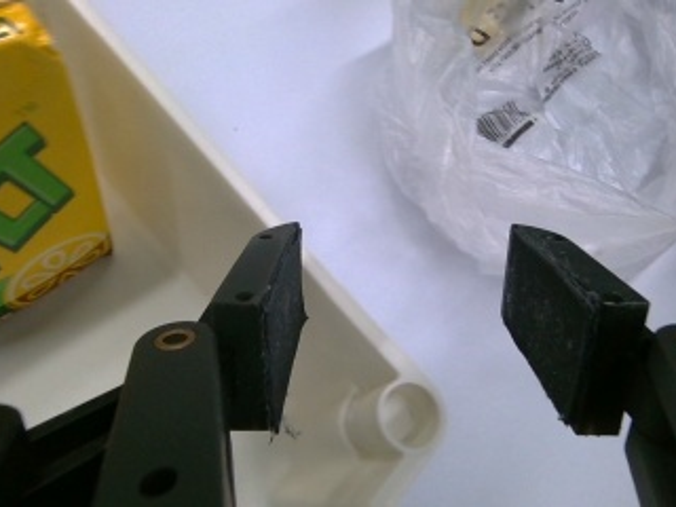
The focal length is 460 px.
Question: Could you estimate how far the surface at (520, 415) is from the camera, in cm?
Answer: Approx. 21.7 cm

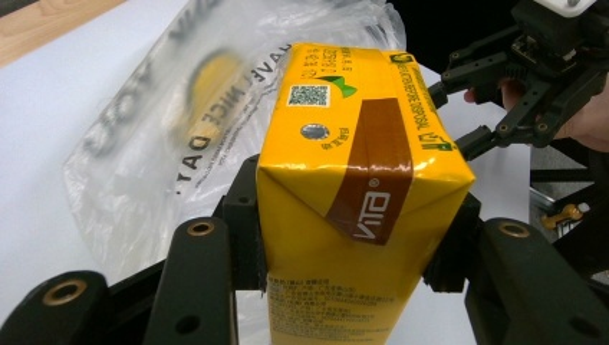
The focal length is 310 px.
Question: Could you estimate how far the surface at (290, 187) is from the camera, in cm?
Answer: Approx. 6.5 cm

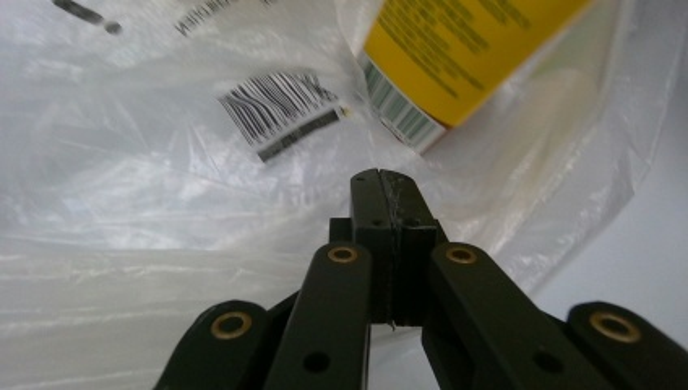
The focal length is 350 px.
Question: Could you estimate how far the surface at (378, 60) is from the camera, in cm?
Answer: Approx. 11.3 cm

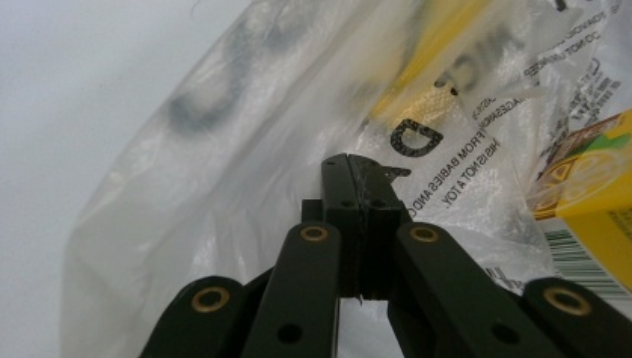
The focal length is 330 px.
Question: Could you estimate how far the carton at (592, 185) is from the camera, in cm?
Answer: Approx. 10.6 cm

